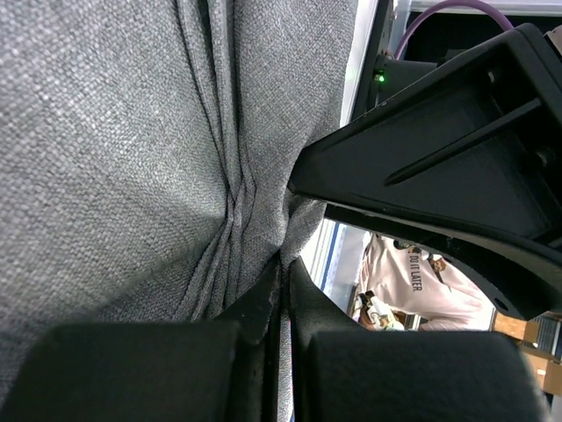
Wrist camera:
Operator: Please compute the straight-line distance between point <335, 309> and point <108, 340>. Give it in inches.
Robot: I'd say 2.4 inches.
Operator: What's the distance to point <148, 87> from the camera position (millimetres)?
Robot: 80 millimetres or so.
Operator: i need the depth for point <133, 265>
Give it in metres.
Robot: About 0.085 metres.
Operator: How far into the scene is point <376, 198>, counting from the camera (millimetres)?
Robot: 115 millimetres or so.
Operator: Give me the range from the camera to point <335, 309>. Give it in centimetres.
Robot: Its depth is about 8.7 centimetres.
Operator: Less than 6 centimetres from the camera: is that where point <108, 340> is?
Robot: Yes.
